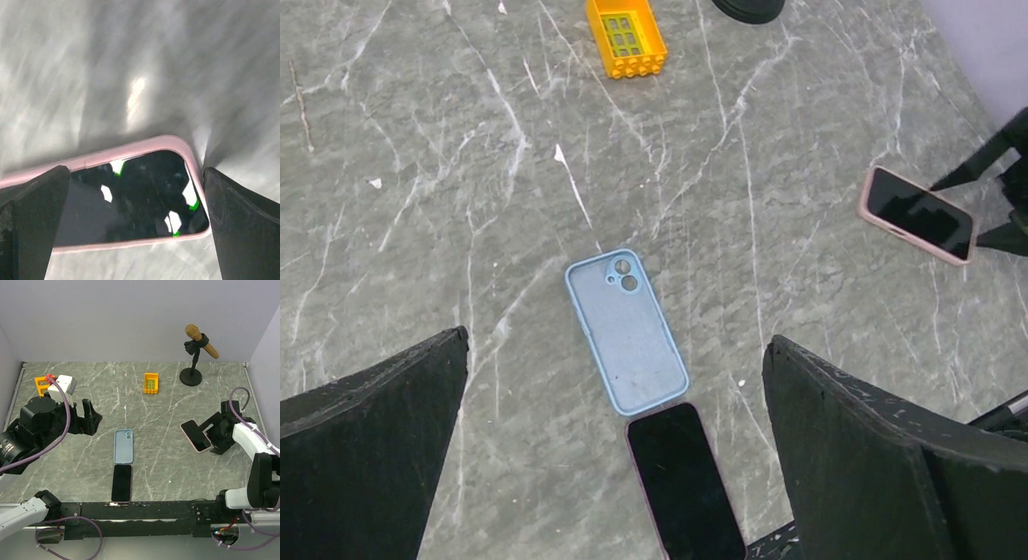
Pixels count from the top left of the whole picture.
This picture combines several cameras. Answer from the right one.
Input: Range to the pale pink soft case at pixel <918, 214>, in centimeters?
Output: Approx. 62 centimeters.
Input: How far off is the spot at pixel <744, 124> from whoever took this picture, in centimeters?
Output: Approx. 60 centimeters.
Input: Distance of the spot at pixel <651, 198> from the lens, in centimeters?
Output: Approx. 53 centimeters.
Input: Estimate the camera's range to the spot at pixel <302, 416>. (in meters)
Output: Approx. 0.08 meters.
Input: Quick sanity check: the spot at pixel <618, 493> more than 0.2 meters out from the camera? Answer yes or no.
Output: Yes.
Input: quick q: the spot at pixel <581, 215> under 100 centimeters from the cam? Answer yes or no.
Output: Yes.
